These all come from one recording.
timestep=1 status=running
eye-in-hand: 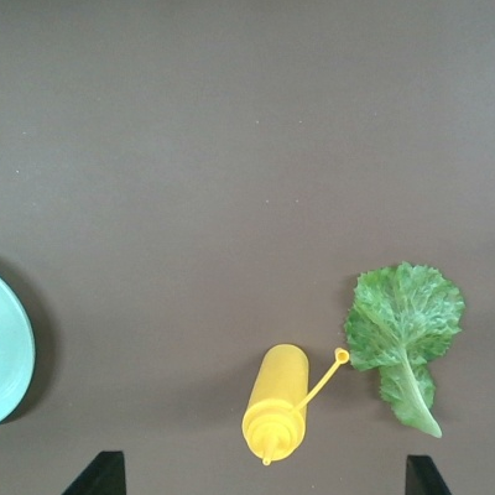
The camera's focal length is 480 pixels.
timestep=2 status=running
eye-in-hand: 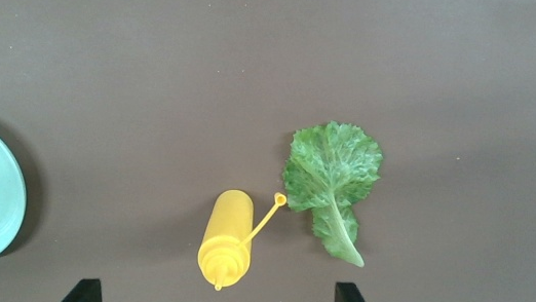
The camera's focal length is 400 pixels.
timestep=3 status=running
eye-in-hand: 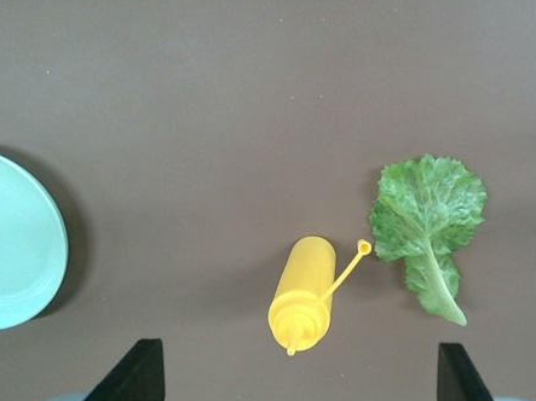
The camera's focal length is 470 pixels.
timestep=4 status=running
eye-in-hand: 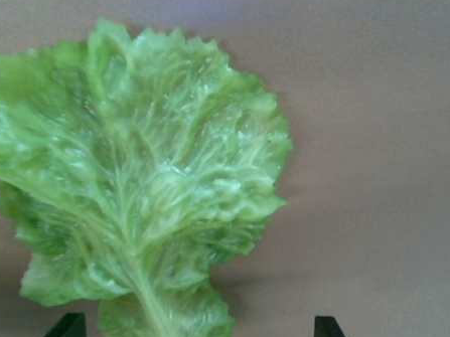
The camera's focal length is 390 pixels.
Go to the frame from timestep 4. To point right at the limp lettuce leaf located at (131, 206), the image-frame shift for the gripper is up.
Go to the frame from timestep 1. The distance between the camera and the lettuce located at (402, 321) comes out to forty-six centimetres.
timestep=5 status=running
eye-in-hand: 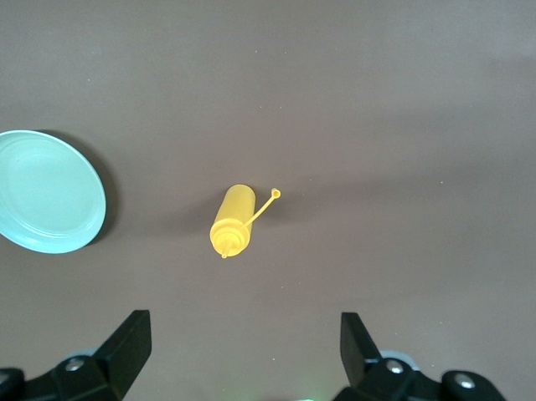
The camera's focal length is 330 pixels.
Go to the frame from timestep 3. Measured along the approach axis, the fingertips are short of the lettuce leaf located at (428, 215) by thirty centimetres.
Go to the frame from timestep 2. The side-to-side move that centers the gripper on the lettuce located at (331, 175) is eleven centimetres right.
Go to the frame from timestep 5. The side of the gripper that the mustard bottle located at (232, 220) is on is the left.
